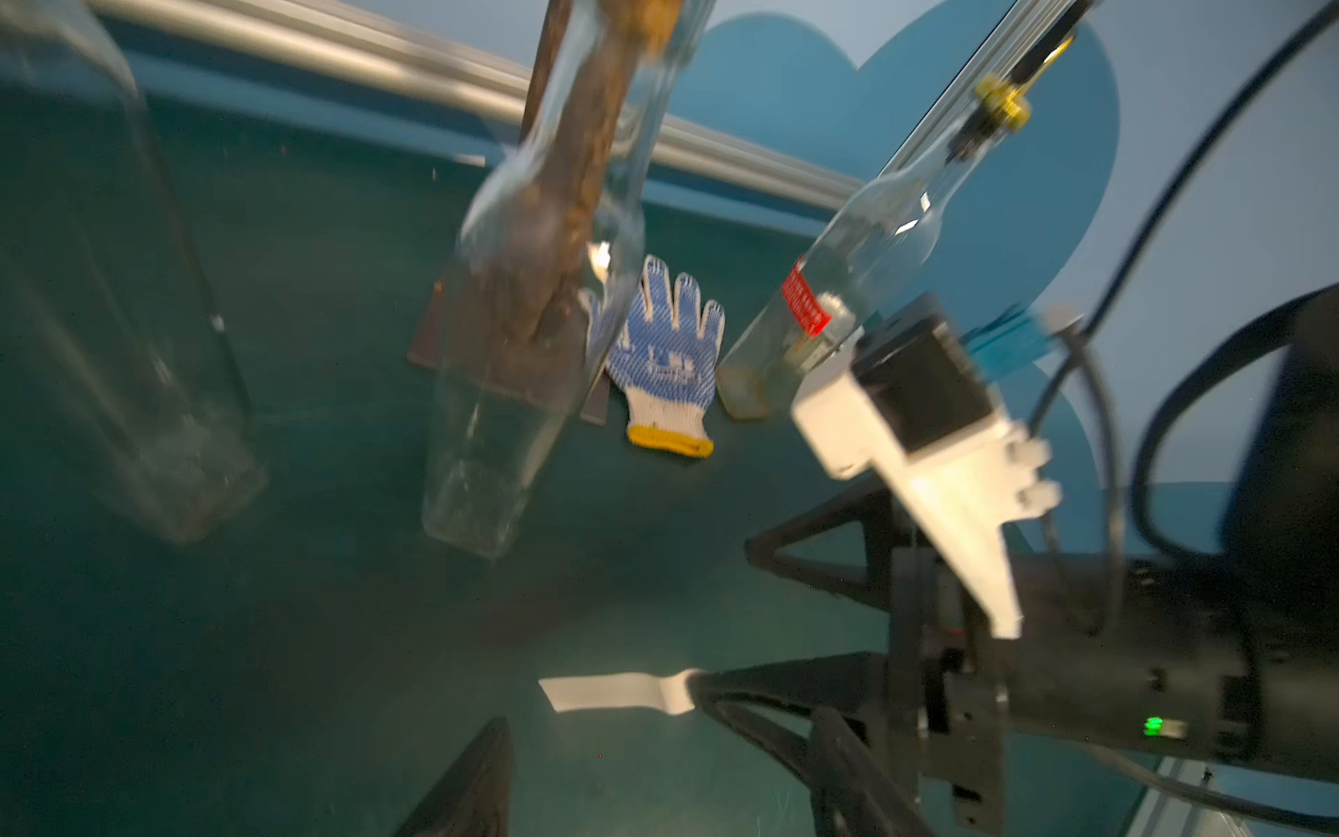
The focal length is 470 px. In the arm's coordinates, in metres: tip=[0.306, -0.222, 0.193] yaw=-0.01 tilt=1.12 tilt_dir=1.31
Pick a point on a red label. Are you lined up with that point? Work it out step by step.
Red label: pixel (811, 318)
Spot straight below the gripper: (492, 766)
Offset right in the image ~ 0.155 m
Offset up in the image ~ 0.257 m
Image right, in the arm's axes = (cos(yaw), sin(yaw)) = (cos(-0.01), sin(-0.01)) = (1.000, -0.010)
Image up, in the arm's axes = (-sin(yaw), cos(yaw)) = (0.010, 1.000)
Move = offset right * image right + offset up * image up = 0.155 * (1.000, -0.010) + 0.257 * (0.010, 1.000) = (0.158, 0.255) m
New position = tip + move = (0.306, -0.222) + (0.158, 0.255) = (0.464, 0.033) m
Distance to move = sqrt(0.158**2 + 0.255**2) = 0.300 m
Lined up (within 0.02 m)? 0.300 >= 0.02, so no
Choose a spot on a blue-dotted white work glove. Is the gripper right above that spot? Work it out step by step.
Blue-dotted white work glove: pixel (667, 344)
Spot straight below the gripper: (492, 766)
Offset right in the image ~ 0.092 m
Offset up in the image ~ 0.302 m
Image right, in the arm's axes = (cos(yaw), sin(yaw)) = (cos(-0.01), sin(-0.01)) = (1.000, -0.010)
Image up, in the arm's axes = (-sin(yaw), cos(yaw)) = (0.010, 1.000)
Move = offset right * image right + offset up * image up = 0.092 * (1.000, -0.010) + 0.302 * (0.010, 1.000) = (0.095, 0.301) m
New position = tip + move = (0.306, -0.222) + (0.095, 0.301) = (0.401, 0.079) m
Distance to move = sqrt(0.095**2 + 0.301**2) = 0.316 m
Lined up (within 0.02 m)? 0.316 >= 0.02, so no
